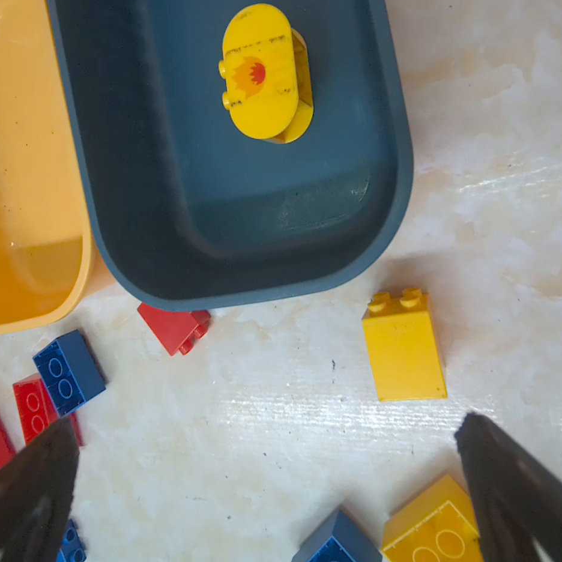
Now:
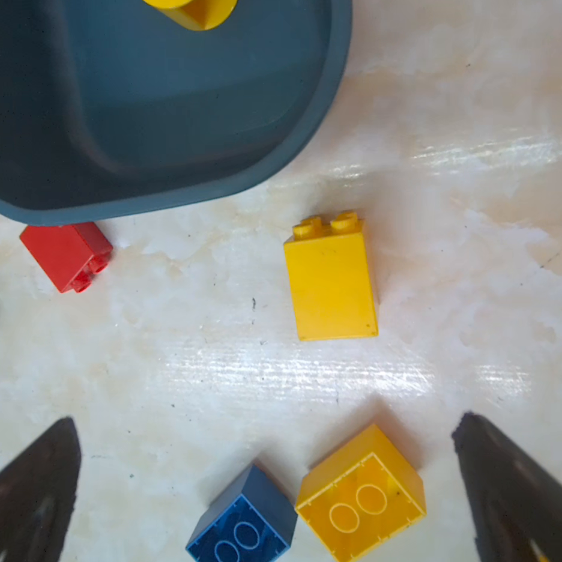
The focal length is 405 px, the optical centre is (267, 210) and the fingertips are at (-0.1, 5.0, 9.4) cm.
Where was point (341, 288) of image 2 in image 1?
[413, 355]
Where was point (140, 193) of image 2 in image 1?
[249, 287]
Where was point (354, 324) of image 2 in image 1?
[426, 387]
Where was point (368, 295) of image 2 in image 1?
[436, 362]
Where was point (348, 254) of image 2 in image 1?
[417, 329]
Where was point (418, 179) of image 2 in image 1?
[473, 259]
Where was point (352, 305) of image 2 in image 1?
[423, 371]
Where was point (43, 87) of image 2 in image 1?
[158, 193]
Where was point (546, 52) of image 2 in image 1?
out of view
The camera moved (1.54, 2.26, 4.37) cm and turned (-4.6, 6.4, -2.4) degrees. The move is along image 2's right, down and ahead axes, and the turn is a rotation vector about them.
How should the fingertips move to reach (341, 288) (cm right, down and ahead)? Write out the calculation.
Match in image 1: (413, 355)
Lens distortion: small, but non-square pixels can throw off triangulation
Depth ≈ 15.6 cm
Right of the camera ≈ 2.9 cm
Down from the camera ≈ 2.8 cm
From the fingertips = (right, down, depth) − fingertips = (2.9, 2.8, 15.6) − (-0.1, 5.0, 9.4) = (3.0, -2.2, 6.2) cm
Between the fingers? no
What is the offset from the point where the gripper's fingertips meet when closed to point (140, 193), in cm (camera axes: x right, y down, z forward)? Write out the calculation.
Match in image 1: (249, 287)
Lens distortion: small
Without the rotation = (249, 287) rotated by (4.6, -6.4, 2.4) degrees = (201, 253)
Parallax in x = 201 − 140 = 61 px
Pixels from centre = 201 − 267 = -66 px
Depth = (focal length × move right − pixels from centre × move ahead) / parallax = (405 × 1.54 − (-66) × 4.37) / 61 = (623.7 − (-288.42)) / 61 = 912.12 / 61 = 15.0 cm
Right of the camera = (x − centre x) × depth / focal length = (140 − 267) × 15.0 / 405 = -4.7 cm
Down from the camera = (y − centre y) × depth / focal length = (193 − 210) × 15.0 / 405 = -0.6 cm
From the fingertips = (right, down, depth) − fingertips = (-4.7, -0.6, 15.0) − (-0.1, 5.0, 9.4) = (-4.6, -5.6, 5.6) cm
Between the fingers? no
